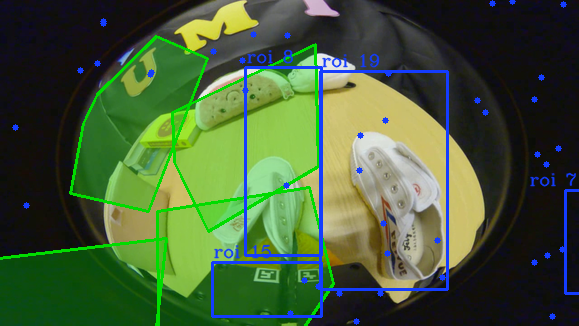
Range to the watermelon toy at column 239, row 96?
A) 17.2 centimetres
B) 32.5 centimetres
B)
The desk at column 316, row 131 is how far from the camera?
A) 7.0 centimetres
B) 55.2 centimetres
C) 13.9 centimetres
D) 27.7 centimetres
D)
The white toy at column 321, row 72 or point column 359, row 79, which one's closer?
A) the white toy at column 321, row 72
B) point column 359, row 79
A)
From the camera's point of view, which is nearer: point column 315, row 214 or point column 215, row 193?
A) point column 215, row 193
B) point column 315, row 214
B)
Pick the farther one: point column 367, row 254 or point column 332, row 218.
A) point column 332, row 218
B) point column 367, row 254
A)
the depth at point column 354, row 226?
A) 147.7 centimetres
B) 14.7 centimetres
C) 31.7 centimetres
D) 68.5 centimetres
B)
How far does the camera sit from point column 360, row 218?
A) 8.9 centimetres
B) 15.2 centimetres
B)
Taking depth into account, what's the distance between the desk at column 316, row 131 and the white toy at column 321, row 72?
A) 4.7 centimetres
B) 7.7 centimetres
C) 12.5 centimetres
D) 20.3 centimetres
D)
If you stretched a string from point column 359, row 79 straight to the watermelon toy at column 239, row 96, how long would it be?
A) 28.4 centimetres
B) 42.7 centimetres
B)
